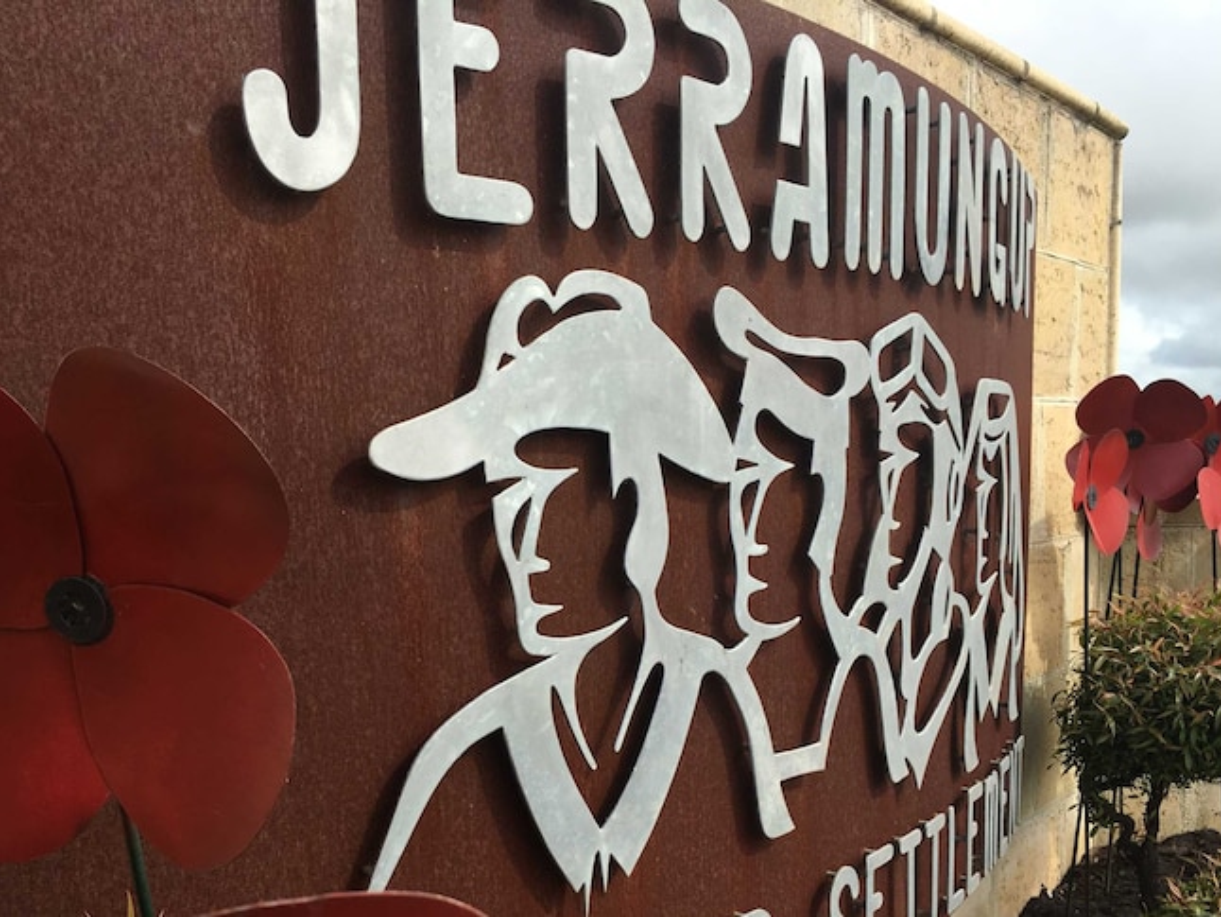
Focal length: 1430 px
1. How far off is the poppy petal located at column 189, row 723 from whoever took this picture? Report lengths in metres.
The poppy petal located at column 189, row 723 sits about 0.963 m away.
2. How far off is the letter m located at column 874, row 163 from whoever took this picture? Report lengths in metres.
The letter m located at column 874, row 163 sits about 2.075 m away.
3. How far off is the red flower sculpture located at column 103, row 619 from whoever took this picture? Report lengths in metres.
The red flower sculpture located at column 103, row 619 sits about 0.986 m away.
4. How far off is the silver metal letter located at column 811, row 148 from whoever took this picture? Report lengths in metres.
The silver metal letter located at column 811, row 148 sits about 1.944 m away.
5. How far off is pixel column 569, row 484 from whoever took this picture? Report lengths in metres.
Pixel column 569, row 484 sits about 1.639 m away.
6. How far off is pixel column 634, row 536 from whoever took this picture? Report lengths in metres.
Pixel column 634, row 536 sits about 1.691 m away.
